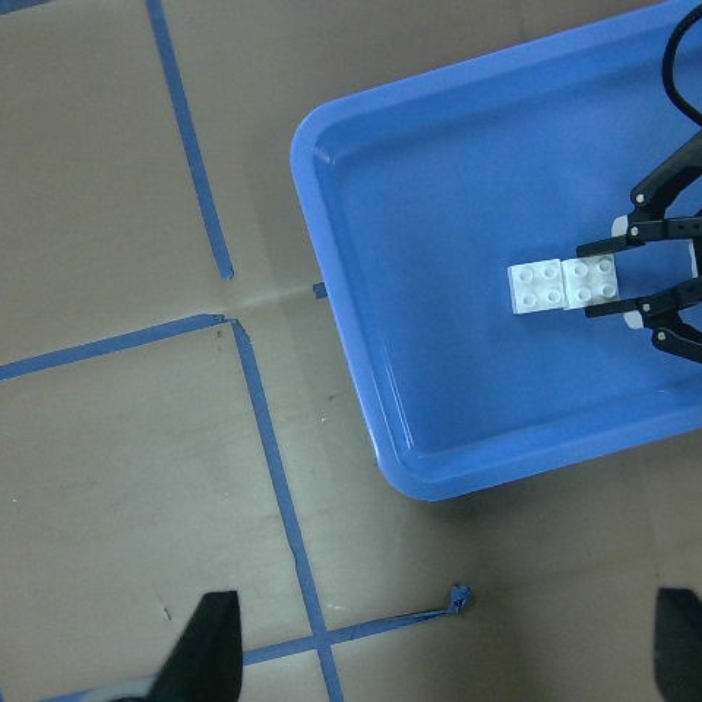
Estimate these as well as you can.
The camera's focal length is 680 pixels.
### Hey, is the blue tray at (351,366) within 10 centimeters of your fingertips right now?
No

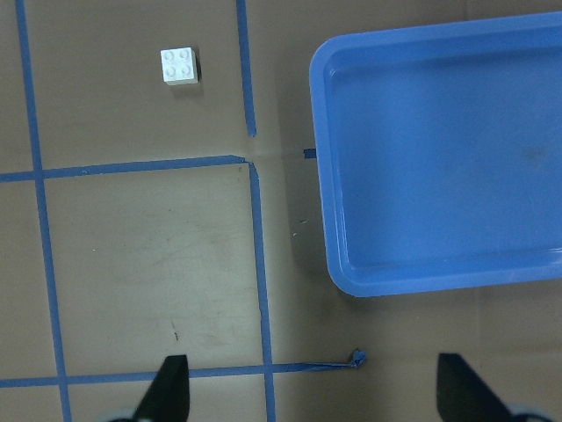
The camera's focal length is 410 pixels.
### Hey, is the tray at (323,177) within 40 centimeters of your fingertips right now?
Yes

